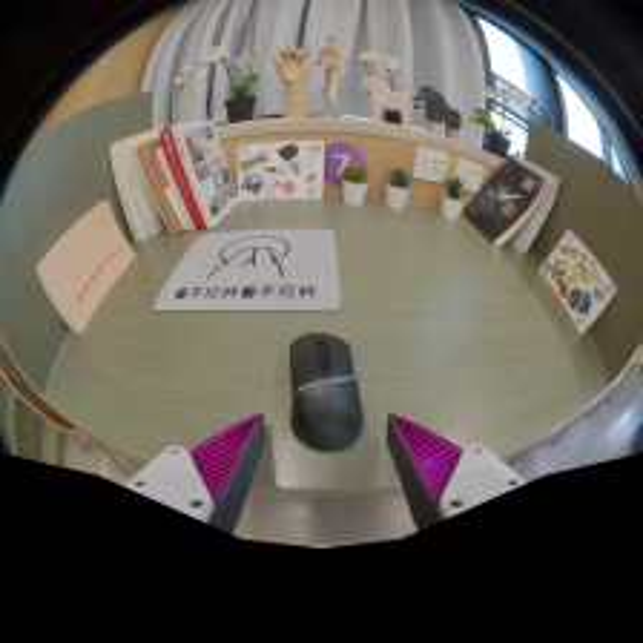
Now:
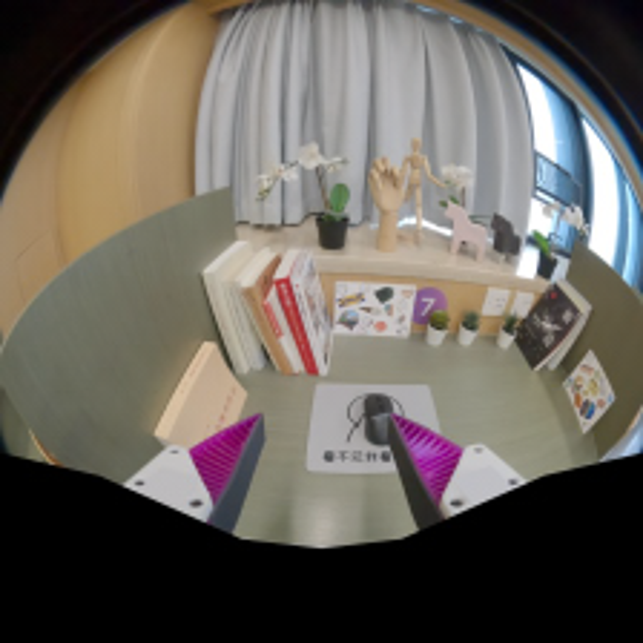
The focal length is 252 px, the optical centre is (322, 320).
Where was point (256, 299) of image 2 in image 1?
[145, 154]
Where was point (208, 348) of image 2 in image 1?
[98, 206]
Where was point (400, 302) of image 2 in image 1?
[307, 159]
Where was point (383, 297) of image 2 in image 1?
[287, 154]
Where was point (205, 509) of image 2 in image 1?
on the gripper
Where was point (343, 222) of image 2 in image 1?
[250, 100]
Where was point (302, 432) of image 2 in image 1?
[168, 275]
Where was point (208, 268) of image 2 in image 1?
[116, 143]
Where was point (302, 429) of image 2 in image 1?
[169, 272]
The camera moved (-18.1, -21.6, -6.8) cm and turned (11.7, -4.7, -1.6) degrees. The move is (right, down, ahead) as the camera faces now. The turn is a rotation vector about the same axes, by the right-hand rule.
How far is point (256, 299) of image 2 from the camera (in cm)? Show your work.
Match in image 1: (145, 154)
Lens distortion: too large to triangulate
Estimated depth ≈ 44.9 cm
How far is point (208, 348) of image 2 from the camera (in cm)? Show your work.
Match in image 1: (98, 206)
Lens distortion: too large to triangulate
Estimated depth ≈ 41.9 cm
